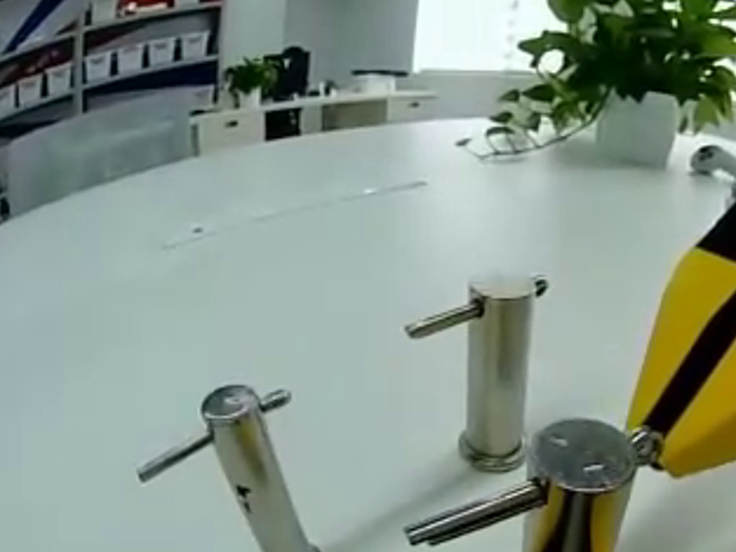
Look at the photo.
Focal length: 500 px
nearer the camera, the spot at pixel <196, 144> or the spot at pixel <368, 5> - the spot at pixel <196, 144>
the spot at pixel <532, 268> depth from viewpoint - 32 centimetres
range to the spot at pixel <266, 120> - 335 centimetres
3D dist the spot at pixel <196, 144> to the spot at pixel <384, 527> - 282 centimetres
the spot at pixel <266, 120> → the spot at pixel <320, 5> length - 235 centimetres
